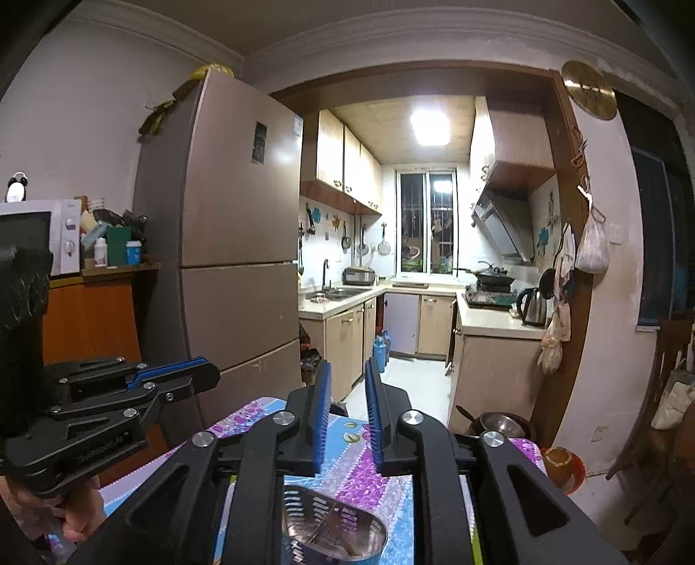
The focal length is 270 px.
From this vantage point, how far off is the spot at pixel [530, 165]? No need to be exact.

1031mm

What's the distance to the spot at pixel [337, 283] from the camera position? No need to be exact.

2964mm

Length of the straight line joining the spot at pixel [337, 283] and the spot at pixel [530, 165]? No need to be exact.

2270mm

